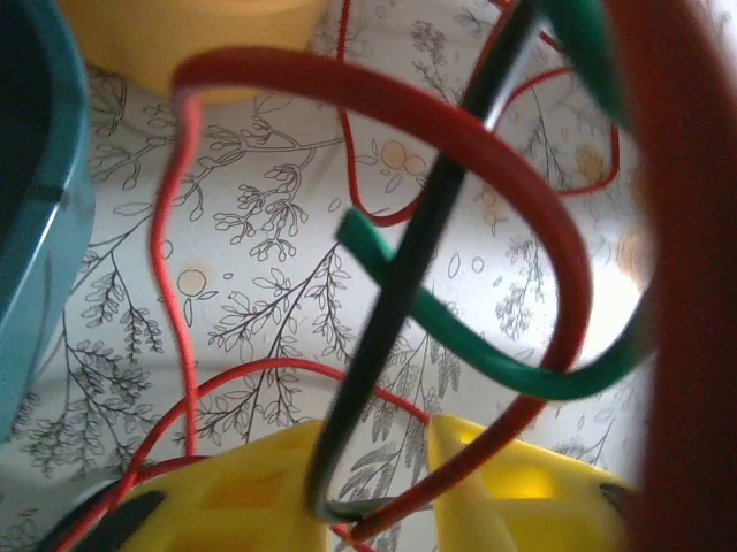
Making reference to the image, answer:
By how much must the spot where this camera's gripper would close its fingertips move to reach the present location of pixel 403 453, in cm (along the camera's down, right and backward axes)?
(2.9, 0.9, -6.5)

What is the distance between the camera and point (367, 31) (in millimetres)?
194

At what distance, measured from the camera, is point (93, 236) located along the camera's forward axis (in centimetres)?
14.1

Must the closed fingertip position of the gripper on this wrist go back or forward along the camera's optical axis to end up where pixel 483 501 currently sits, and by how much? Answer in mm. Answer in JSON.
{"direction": "back", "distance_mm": 34}

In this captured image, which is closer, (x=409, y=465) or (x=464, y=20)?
(x=409, y=465)

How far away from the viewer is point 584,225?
21.2 centimetres

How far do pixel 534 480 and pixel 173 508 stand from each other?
0.174 feet

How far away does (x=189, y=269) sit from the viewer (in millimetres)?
149

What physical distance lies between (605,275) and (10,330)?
21.7 cm

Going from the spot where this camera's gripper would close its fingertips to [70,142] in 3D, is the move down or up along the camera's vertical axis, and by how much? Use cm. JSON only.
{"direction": "up", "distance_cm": 6.0}

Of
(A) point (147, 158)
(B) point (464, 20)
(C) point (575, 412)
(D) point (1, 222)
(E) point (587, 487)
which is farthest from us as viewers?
(B) point (464, 20)

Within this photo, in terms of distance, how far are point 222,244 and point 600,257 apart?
6.65 inches

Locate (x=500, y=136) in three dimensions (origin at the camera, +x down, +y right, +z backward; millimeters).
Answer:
(-65, 59, -206)

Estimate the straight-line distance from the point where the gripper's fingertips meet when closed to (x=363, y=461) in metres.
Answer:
0.067

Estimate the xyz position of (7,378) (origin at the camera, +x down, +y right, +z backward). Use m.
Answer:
(0.022, -0.077, -0.094)

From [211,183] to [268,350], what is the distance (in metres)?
0.062

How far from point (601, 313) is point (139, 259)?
0.625 ft

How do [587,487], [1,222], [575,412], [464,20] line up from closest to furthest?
[587,487]
[1,222]
[575,412]
[464,20]

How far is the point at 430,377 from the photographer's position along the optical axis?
169mm

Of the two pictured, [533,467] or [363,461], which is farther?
[363,461]

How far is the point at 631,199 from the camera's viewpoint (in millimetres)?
226

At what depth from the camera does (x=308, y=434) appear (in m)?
0.082

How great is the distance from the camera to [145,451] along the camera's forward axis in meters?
0.133

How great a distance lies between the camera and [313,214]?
0.550 feet

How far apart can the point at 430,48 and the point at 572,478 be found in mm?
193

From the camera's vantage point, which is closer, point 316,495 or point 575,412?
point 316,495

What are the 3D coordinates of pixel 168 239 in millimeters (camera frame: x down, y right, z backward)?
(-12, -68, -148)
